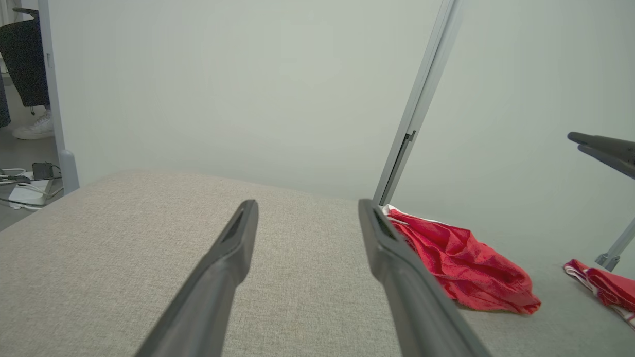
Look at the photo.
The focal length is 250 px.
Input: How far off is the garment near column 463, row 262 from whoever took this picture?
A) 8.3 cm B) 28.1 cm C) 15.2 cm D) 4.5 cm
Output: B)
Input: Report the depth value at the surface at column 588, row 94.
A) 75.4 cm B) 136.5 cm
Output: A)
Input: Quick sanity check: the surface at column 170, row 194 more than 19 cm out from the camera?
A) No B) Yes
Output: B)
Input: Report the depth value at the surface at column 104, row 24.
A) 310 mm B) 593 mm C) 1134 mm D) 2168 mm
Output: B)
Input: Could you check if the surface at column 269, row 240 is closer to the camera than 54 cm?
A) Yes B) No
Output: A)
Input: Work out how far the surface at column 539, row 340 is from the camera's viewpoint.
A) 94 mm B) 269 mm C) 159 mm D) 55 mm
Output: B)
